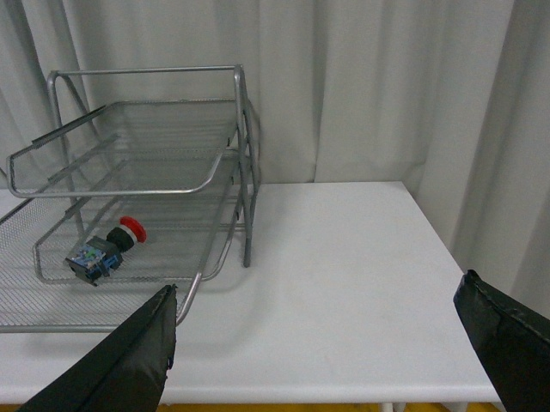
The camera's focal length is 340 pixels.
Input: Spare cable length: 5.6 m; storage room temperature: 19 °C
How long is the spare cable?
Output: 5.6 m
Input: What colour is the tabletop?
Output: White
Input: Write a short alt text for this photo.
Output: A metal mesh rack stands on a table in front of pale curtains, with two dark gripper fingers at the lower edges.
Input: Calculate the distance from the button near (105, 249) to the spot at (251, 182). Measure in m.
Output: 0.416 m
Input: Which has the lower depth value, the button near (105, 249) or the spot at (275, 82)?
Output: The button near (105, 249)
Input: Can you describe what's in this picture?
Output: A tiered wire rack holding a small device with a round red top stands on the left of a table, with curtains behind it and a gripper's black fingers in the foreground.
